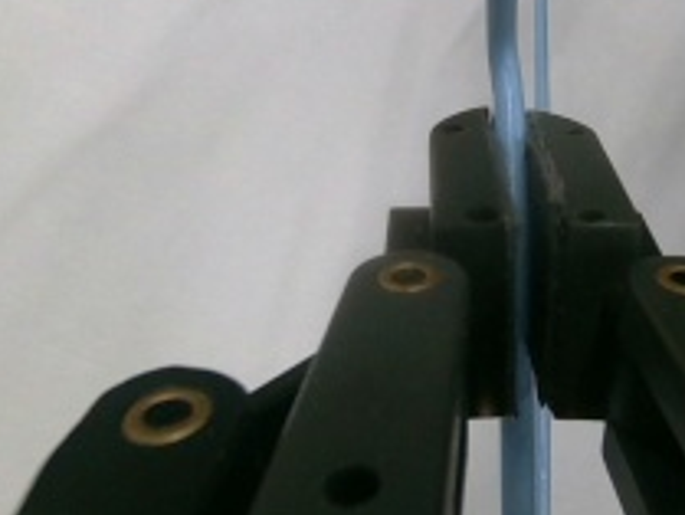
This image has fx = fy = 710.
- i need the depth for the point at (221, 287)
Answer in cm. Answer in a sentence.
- The depth at the point at (221, 287) is 26.0 centimetres.
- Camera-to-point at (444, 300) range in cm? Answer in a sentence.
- The point at (444, 300) appears at a camera distance of 7.7 centimetres.
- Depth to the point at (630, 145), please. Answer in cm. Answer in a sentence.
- The depth at the point at (630, 145) is 30.1 centimetres.
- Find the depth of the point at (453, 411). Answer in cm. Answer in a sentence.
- Seen from the camera, the point at (453, 411) lies at a depth of 6.3 centimetres.
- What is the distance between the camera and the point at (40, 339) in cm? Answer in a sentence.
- From the lens, the point at (40, 339) is about 24.8 centimetres away.
